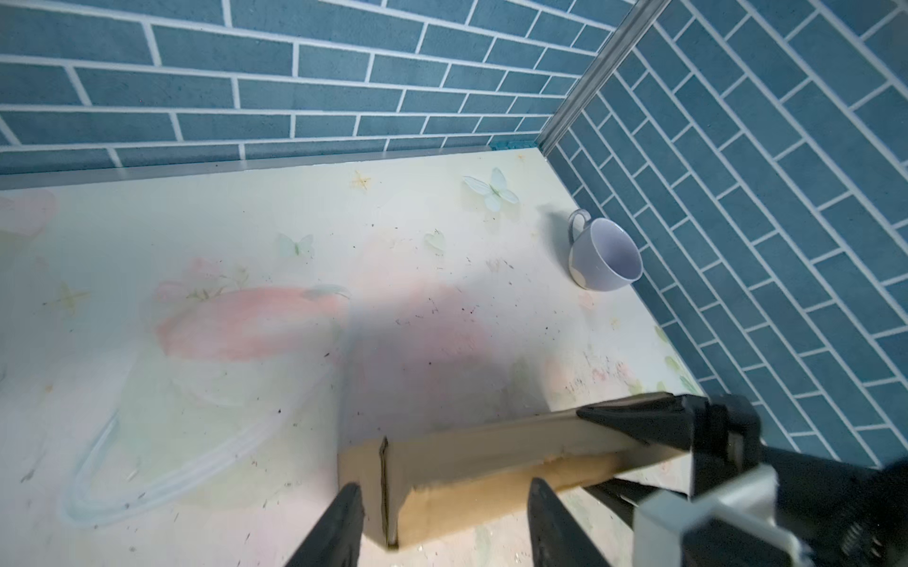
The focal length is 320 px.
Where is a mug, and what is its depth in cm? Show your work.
Pixel: (606, 270)
Edges: (605, 219), (605, 290)
Apparent size = 290 − 219 = 71 px
Physical size ≈ 12.3 cm
Depth = focal length × physical size ÷ apparent size = 320 × 12.3 ÷ 71 = 55.4 cm
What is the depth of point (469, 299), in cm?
46.7
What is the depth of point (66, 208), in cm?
30.9
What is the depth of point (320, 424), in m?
0.322
